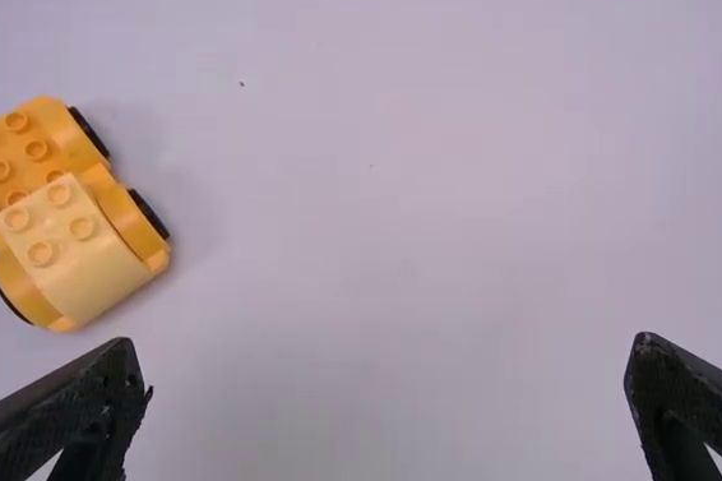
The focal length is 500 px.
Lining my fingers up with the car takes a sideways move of fourteen centimetres to the left.
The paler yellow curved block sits fifteen centimetres from the gripper's fingertips.
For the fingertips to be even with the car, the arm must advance eleven centimetres.
